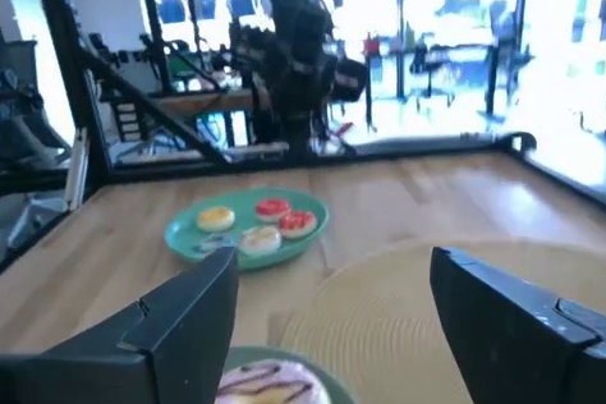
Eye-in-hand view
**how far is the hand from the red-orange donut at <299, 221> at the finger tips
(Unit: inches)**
15.5

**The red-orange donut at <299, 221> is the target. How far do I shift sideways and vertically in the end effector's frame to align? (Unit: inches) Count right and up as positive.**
(-0.7, -5.7)

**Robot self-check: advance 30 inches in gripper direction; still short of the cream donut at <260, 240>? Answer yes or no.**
no

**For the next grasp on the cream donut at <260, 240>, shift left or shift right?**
left

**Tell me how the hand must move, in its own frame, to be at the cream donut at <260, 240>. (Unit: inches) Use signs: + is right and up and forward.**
(-2.4, -5.8, 12.6)

